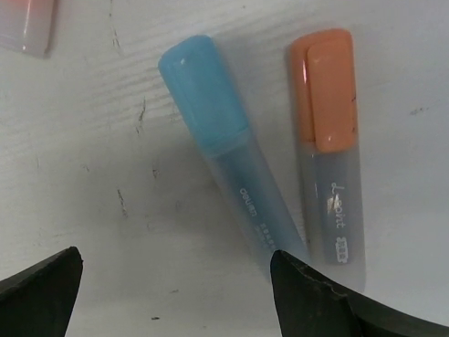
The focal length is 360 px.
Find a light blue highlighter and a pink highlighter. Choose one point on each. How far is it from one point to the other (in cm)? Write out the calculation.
Light blue highlighter: pixel (237, 167), depth ~ 15.2 cm
Pink highlighter: pixel (24, 21), depth ~ 14.5 cm
Gap in the image plane ~ 10.6 cm
Depth gap = 15.2 - 14.5 = 0.7 cm
Straight-line distance = sqrt(gap in the image plane**2 + depth gap**2) = sqrt(10.6**2 + 0.7**2) = 10.6 cm
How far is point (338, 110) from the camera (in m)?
0.140
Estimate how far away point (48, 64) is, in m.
0.160
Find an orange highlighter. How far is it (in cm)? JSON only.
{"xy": [334, 176], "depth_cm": 15.1}
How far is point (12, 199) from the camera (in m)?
0.186
